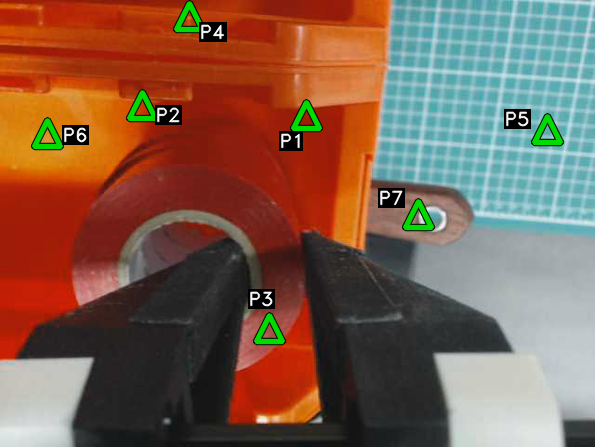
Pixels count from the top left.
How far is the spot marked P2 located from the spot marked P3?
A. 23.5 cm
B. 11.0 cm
B
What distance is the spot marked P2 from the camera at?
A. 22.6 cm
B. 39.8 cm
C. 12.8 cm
A
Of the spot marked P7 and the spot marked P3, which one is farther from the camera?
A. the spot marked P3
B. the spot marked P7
B
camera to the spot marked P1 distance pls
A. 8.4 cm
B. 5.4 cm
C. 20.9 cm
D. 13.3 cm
C
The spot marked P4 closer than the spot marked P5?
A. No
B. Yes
B
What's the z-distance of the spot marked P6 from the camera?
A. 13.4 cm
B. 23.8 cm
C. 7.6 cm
B
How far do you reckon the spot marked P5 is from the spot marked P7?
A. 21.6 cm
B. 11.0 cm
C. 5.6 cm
A
